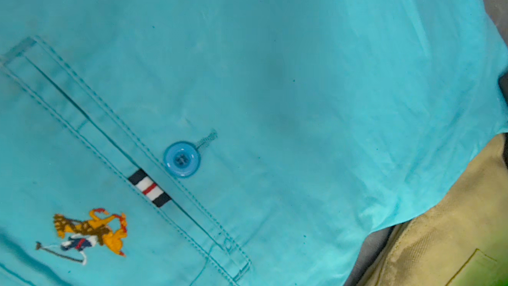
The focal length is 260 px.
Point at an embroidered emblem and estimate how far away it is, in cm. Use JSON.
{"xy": [92, 232], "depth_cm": 11.6}
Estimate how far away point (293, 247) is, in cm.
15.3
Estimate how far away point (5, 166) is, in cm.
9.8
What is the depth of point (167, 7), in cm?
11.2
